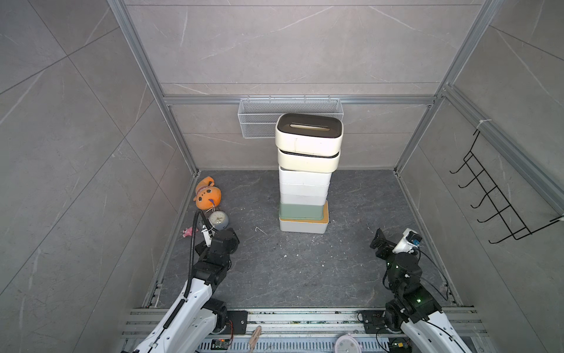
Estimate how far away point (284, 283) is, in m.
0.840
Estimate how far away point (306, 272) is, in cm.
86.6
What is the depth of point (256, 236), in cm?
97.0
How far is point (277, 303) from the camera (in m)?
0.795
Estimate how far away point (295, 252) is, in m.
0.921
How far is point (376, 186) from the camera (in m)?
1.166
